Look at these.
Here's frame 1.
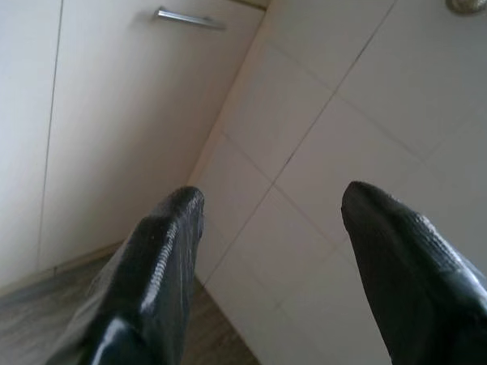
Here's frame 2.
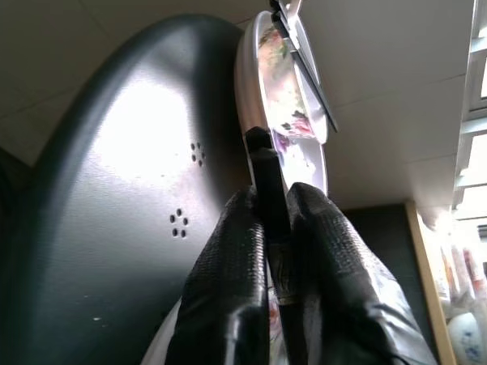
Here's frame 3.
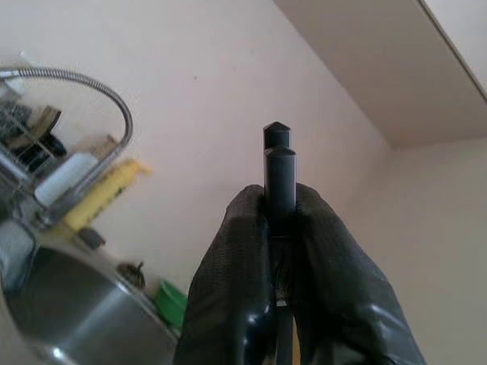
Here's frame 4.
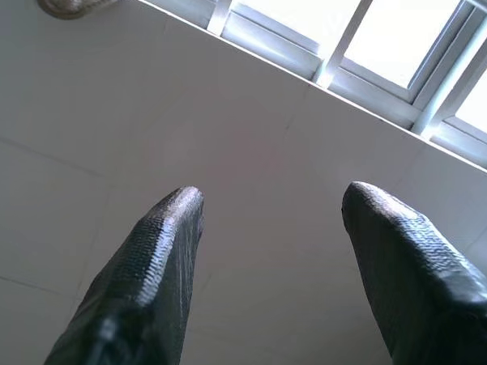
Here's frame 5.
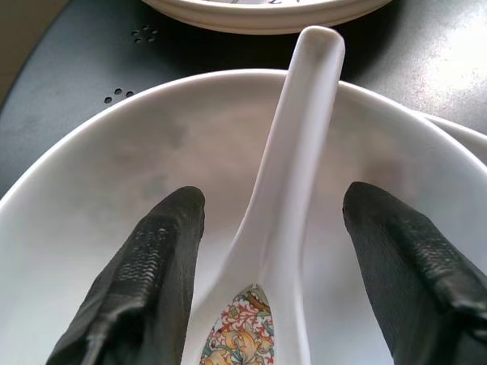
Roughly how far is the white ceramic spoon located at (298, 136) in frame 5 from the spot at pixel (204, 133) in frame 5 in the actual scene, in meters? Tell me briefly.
Estimated: 0.039 m.

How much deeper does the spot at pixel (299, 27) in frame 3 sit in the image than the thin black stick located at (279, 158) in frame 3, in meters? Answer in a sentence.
My estimate is 0.760 m.

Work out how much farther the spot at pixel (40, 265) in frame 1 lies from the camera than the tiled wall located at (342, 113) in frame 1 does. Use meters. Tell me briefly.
About 0.178 m further away.

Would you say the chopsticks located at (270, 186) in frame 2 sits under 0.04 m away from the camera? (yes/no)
no

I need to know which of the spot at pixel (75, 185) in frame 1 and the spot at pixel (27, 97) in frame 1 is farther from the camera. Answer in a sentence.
That's the spot at pixel (75, 185) in frame 1.

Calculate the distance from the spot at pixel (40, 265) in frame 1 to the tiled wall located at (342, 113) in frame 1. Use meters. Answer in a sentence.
I get 0.749 m.

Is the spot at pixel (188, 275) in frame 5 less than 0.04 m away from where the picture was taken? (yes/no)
no

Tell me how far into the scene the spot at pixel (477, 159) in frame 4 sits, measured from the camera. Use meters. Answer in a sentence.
It's roughly 0.570 m from the lens.

